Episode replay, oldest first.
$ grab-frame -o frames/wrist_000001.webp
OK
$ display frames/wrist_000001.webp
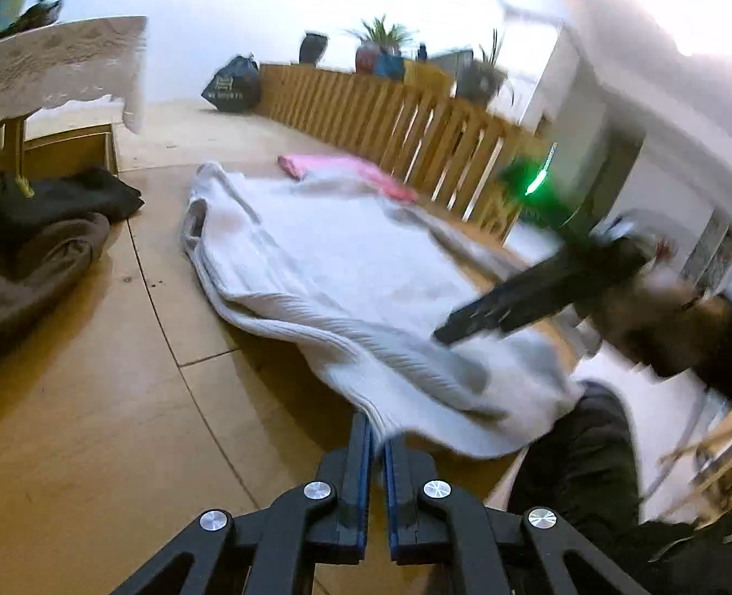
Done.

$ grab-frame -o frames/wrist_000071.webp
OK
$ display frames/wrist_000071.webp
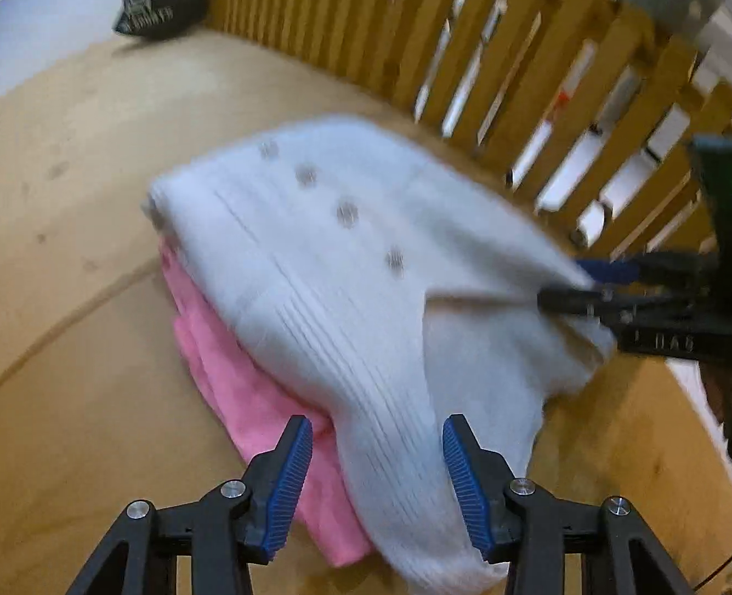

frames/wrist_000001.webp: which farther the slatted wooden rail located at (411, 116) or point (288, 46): point (288, 46)
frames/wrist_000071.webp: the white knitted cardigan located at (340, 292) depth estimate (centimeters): 15.9
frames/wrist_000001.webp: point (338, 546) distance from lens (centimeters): 6.1
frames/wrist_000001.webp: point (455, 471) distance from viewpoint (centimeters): 20.9
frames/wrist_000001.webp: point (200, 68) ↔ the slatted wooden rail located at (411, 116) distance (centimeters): 129.1
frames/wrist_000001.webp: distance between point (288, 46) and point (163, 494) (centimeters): 208.9
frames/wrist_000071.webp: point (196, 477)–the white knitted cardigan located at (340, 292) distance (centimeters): 13.1
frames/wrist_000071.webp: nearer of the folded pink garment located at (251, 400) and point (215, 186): folded pink garment located at (251, 400)
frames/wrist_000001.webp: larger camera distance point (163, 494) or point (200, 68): point (200, 68)
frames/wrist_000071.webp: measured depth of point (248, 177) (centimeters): 19.6
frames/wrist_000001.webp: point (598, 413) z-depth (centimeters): 28.6
